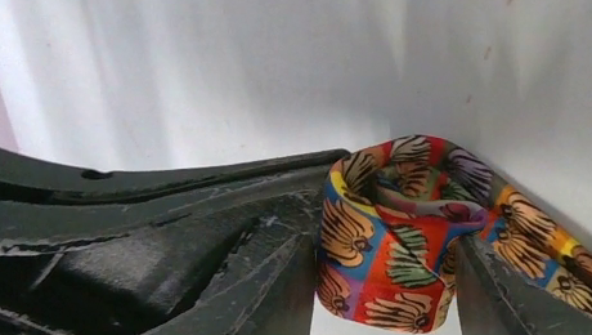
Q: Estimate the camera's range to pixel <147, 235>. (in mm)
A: 159 millimetres
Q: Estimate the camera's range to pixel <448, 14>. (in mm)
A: 150 millimetres
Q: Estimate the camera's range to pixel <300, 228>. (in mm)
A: 170 millimetres
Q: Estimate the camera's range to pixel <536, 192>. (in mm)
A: 145 millimetres
